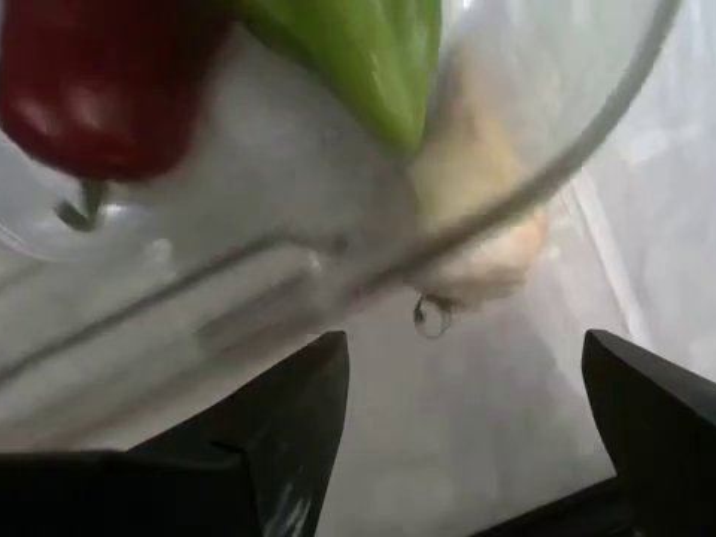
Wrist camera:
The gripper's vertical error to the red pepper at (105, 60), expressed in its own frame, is 2.5 inches up.
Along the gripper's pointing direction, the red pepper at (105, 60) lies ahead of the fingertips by 1.9 inches.
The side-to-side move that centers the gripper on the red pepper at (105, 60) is 3.8 inches to the left.
